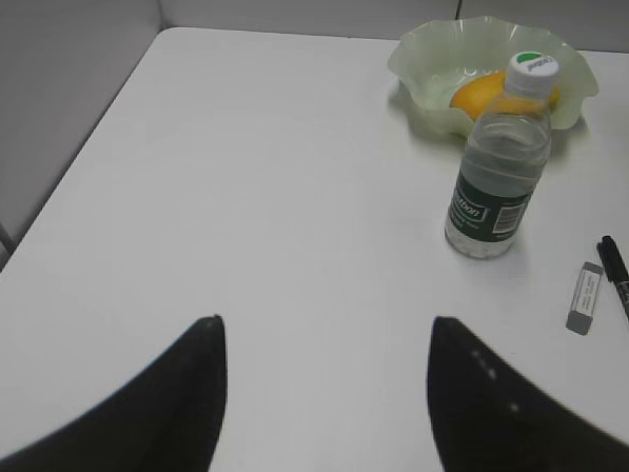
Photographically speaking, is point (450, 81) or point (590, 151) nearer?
point (590, 151)

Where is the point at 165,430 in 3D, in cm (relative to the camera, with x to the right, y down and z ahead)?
(-2.3, 3.0, 8.1)

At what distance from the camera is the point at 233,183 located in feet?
1.660

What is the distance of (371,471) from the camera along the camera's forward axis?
0.335m

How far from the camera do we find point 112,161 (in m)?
0.527

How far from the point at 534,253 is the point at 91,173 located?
424mm

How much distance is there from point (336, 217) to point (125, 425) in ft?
1.331

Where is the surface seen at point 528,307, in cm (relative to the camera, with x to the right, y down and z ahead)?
(16.9, 5.6, 41.4)

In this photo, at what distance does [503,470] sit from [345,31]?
0.681 meters

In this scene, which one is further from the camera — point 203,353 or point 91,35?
point 91,35

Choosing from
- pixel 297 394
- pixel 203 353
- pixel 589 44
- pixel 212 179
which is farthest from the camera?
pixel 589 44

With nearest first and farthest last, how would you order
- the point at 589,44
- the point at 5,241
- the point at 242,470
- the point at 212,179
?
the point at 242,470
the point at 5,241
the point at 212,179
the point at 589,44

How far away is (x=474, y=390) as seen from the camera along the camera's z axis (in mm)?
90

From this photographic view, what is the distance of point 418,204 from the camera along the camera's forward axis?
1.596 feet

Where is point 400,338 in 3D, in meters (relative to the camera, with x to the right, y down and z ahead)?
(0.065, 0.077, 0.395)

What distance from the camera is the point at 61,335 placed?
1.307 feet

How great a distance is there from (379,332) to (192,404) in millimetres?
316

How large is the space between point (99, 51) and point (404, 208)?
1.198 feet

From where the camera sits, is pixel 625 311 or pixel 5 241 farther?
pixel 5 241

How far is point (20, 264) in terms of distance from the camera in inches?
17.39

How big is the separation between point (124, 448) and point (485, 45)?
646mm

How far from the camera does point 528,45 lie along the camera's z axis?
59.7 centimetres

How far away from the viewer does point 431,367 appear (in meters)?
0.116
